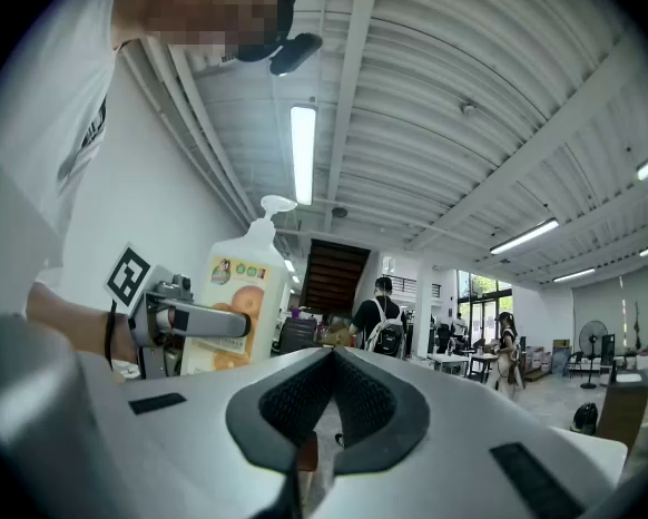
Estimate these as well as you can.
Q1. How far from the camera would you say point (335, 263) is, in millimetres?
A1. 3759 mm.

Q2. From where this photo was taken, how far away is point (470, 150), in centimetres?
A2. 112.8 cm.

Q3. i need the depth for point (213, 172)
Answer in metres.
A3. 1.580 m.

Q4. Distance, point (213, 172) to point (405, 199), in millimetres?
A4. 2403 mm.

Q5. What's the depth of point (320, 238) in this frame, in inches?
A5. 125.6 in.

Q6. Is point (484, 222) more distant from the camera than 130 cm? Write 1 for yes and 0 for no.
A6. 1

